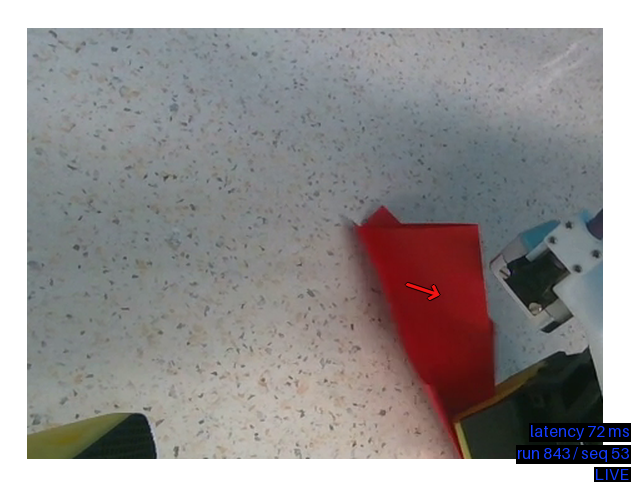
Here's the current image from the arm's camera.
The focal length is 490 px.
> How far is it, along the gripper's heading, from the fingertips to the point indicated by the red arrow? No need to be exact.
7 inches
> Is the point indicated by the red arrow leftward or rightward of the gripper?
Right
